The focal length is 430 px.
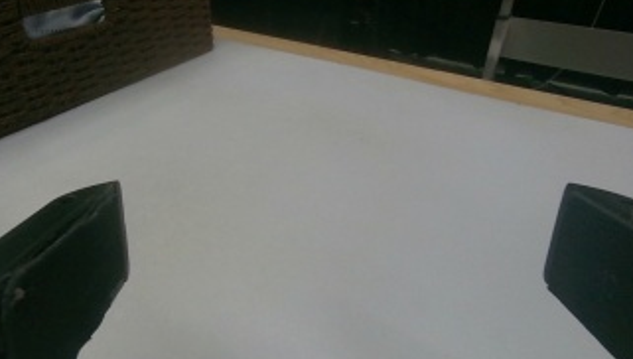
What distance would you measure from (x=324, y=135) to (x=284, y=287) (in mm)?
169

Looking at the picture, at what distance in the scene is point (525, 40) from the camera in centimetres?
162.9

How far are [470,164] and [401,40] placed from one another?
185.5 centimetres

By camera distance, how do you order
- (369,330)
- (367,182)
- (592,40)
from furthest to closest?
(592,40)
(367,182)
(369,330)

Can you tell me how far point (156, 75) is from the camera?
1.549 ft

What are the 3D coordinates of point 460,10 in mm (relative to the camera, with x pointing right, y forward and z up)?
(628, 1905, 740)

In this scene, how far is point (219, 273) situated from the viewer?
240mm

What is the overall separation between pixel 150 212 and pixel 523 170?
0.895 ft

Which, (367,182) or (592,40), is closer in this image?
(367,182)

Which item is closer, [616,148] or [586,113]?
[616,148]

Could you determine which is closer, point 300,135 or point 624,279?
point 624,279

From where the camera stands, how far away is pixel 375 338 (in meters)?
0.210

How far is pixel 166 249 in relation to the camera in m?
0.253

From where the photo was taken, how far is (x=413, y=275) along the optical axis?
0.798 feet

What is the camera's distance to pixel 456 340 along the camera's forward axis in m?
0.210

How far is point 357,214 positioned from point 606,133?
252mm

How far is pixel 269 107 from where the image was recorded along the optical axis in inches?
16.26

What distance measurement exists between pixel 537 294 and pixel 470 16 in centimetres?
192.5

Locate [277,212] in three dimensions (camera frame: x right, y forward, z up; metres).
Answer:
(-0.027, 0.285, -0.022)

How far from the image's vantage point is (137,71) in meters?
0.450

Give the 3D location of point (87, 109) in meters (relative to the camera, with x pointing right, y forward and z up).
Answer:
(-0.221, 0.399, 0.068)

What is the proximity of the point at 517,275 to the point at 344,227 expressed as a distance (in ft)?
0.332

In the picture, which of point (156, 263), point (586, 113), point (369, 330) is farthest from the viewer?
point (586, 113)
